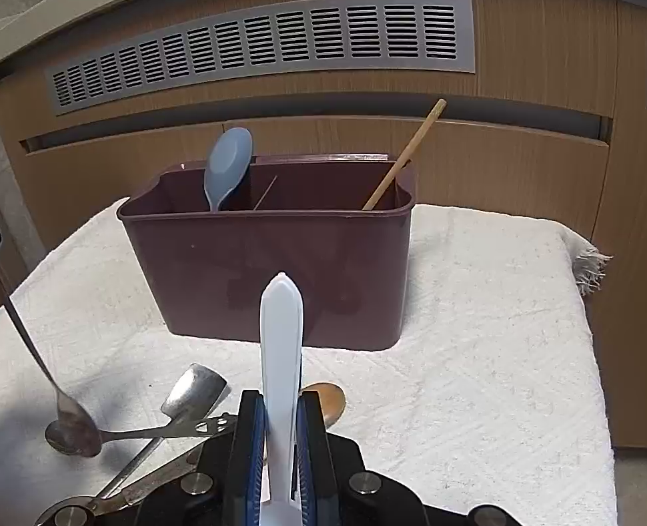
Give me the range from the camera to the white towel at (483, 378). Depth: 9.6 inches.
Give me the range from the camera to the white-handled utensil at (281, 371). Depth: 4.5 inches.
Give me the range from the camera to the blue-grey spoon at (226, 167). Depth: 11.0 inches.
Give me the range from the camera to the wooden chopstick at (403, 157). Depth: 10.4 inches.
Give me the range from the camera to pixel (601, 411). Depth: 8.1 inches.
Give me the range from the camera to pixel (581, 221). Depth: 15.6 inches.
